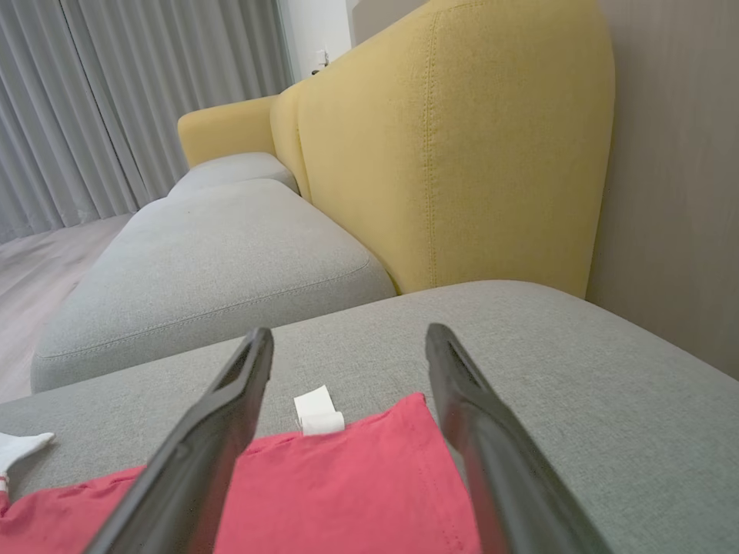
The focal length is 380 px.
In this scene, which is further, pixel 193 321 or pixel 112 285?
pixel 112 285

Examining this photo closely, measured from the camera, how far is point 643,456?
204 millimetres

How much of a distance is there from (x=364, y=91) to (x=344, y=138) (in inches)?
7.00

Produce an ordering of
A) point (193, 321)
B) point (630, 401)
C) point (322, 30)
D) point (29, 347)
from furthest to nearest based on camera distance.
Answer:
1. point (322, 30)
2. point (29, 347)
3. point (193, 321)
4. point (630, 401)

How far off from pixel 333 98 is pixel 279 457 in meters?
0.793

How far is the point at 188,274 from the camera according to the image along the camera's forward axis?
59.0 cm

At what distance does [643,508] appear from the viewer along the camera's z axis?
7.00 inches

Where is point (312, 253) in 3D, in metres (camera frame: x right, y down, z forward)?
(-0.096, -0.038, 0.631)

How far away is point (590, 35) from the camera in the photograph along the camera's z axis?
0.492 metres

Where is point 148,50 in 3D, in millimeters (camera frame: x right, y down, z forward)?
(-1694, -1739, 2885)

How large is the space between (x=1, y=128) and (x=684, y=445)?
4.110 metres

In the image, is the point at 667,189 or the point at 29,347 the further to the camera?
the point at 29,347

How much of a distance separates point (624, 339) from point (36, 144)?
12.931ft

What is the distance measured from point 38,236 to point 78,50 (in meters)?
1.462

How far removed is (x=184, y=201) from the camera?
1136 mm

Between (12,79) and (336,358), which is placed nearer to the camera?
(336,358)

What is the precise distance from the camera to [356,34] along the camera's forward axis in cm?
154.7

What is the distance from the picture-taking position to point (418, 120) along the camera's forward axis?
497mm

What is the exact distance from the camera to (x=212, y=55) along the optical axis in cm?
303.0

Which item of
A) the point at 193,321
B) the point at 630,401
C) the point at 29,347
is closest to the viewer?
the point at 630,401

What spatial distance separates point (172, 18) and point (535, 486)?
376.0cm

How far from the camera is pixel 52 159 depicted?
2.906 meters

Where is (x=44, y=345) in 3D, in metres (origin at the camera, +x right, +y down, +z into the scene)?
(-0.456, 0.094, 0.488)
